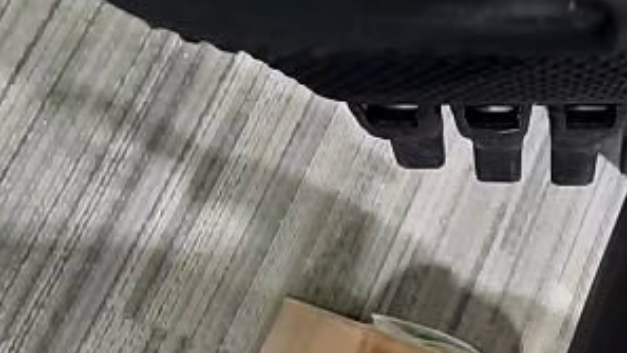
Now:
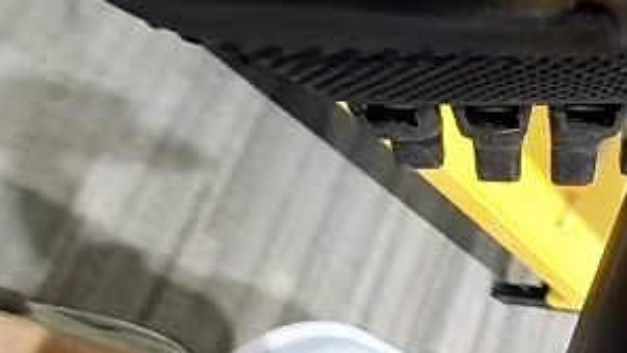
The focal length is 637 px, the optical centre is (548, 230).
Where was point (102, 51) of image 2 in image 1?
hidden
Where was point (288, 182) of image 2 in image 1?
[568, 198]
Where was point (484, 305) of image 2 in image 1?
out of view
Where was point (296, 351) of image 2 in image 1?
out of view
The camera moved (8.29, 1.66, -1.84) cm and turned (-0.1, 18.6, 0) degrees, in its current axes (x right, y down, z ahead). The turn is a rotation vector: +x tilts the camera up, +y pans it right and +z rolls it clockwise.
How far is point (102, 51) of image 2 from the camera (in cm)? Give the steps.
Same point in image 1: hidden, so can't triangulate
Depth by eye ≈ 57.1 cm
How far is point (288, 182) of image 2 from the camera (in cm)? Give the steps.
Same point in image 1: (568, 198)
Lens distortion: small
Without the rotation = (568, 198) rotated by (0.1, -18.6, 0) degrees = (356, 195)
Parallax in x = 356 − 288 = 68 px
Pixels from centre = 356 − 548 = -192 px
Depth = (focal length × move right − pixels from centre × move ahead) / parallax = (637 × 8.29 − (-192) × (-1.84)) / 68 = (5280.73 − 353.28) / 68 = 4927.45 / 68 = 72.5 cm
